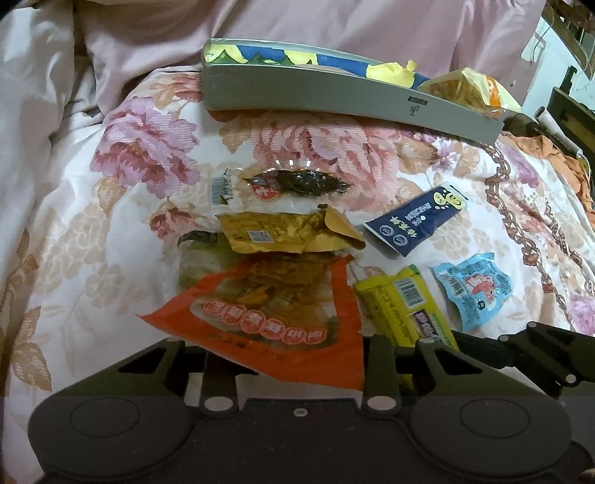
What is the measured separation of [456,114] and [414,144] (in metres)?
0.059

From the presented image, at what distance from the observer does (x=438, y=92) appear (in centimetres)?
27.0

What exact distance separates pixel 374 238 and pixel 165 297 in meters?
0.167

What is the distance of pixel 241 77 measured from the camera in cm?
16.2

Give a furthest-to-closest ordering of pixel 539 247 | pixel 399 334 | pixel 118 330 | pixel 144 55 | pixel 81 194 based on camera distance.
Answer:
pixel 539 247, pixel 144 55, pixel 81 194, pixel 399 334, pixel 118 330

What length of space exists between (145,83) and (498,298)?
0.410 m

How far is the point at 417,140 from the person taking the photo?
0.841 ft

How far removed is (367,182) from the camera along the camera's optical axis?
0.856 ft

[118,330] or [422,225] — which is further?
[422,225]

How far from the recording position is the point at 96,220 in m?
0.180

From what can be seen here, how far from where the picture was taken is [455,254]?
242 millimetres

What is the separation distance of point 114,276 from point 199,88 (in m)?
0.185

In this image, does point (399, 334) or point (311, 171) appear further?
point (311, 171)

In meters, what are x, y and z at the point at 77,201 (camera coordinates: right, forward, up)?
(-0.199, 0.186, 0.050)

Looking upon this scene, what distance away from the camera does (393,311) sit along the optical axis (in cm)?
17.8

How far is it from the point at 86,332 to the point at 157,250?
0.077 m

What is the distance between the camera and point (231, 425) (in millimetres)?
52

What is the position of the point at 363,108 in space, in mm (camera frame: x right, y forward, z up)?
(53, 207, 126)

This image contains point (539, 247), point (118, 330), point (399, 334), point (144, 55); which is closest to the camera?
point (118, 330)

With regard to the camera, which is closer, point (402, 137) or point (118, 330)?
point (118, 330)

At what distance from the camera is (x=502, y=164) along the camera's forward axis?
0.299 m

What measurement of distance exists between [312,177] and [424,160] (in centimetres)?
13.7

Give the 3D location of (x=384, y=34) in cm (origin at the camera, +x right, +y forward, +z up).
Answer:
(17.0, 40.9, 45.2)
